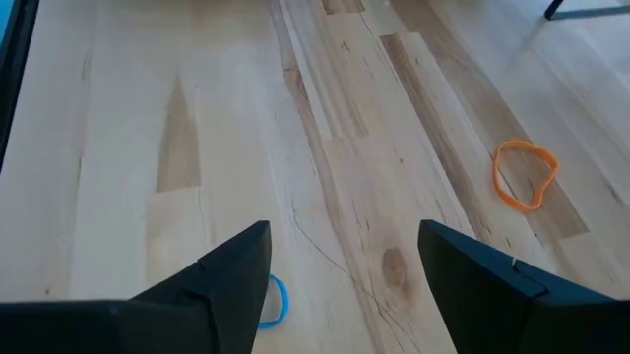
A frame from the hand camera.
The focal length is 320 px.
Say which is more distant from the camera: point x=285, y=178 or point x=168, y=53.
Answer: The more distant is point x=168, y=53.
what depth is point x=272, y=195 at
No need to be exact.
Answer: It's roughly 0.23 metres from the lens.
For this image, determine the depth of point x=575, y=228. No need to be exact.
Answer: It's roughly 0.24 metres from the lens.
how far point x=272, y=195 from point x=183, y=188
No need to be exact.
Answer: About 0.06 metres.
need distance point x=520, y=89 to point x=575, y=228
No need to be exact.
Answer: The distance is about 0.14 metres.
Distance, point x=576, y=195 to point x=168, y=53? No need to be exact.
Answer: My estimate is 0.36 metres.
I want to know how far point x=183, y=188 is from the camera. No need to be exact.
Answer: 0.23 metres from the camera.
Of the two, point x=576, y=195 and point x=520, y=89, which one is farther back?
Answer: It's point x=520, y=89.
